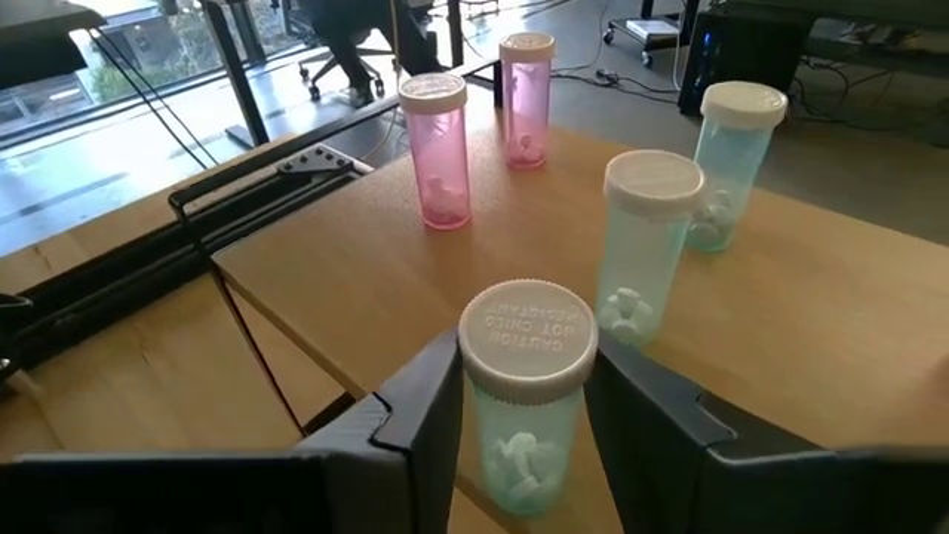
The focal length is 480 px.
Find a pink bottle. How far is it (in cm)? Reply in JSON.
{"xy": [433, 94], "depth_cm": 18.1}
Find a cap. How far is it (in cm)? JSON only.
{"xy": [528, 333], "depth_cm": 9.6}
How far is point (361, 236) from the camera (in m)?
0.22
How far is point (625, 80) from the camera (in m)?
2.86
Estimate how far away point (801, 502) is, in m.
0.04
